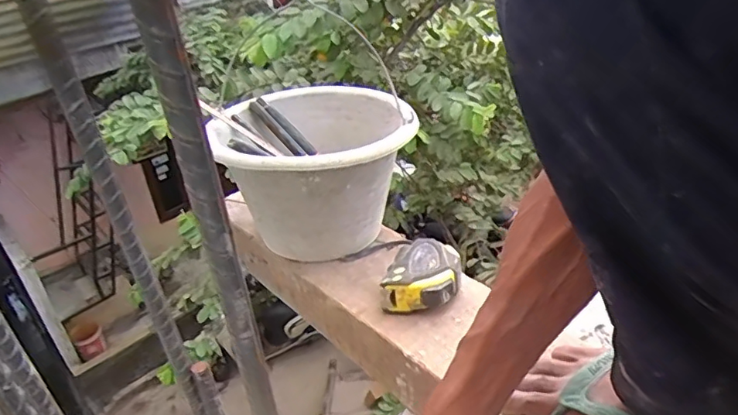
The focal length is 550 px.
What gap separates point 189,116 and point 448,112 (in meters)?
2.49

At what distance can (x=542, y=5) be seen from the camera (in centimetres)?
18.6

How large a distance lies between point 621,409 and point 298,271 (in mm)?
384

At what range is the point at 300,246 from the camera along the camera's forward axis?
0.66 metres

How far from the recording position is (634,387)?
1.273ft

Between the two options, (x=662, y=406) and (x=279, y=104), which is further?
(x=279, y=104)

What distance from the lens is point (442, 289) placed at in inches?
22.73

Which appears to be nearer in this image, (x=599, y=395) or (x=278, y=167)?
(x=599, y=395)

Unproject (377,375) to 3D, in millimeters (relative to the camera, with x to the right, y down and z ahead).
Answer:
(9, 191, 628)

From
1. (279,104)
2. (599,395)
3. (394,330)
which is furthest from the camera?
(279,104)

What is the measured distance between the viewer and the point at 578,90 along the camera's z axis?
0.649ft

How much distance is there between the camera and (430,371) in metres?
0.54

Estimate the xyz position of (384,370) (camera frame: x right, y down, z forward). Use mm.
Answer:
(16, 178, 604)

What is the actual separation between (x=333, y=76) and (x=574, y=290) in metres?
2.54

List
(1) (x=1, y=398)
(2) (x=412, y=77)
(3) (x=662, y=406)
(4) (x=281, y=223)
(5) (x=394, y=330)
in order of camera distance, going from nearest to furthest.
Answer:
(1) (x=1, y=398) < (3) (x=662, y=406) < (5) (x=394, y=330) < (4) (x=281, y=223) < (2) (x=412, y=77)

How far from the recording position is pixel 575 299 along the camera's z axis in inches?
16.01

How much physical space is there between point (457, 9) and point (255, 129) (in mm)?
2288

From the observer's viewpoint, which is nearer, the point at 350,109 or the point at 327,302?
the point at 327,302

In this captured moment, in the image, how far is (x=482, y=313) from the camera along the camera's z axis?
41.3cm

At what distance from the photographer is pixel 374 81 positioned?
2.63 metres

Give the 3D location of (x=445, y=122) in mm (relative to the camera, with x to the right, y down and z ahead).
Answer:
(359, -400, 2609)

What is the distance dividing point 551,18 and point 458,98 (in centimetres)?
238.3

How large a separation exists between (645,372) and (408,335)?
25.6cm
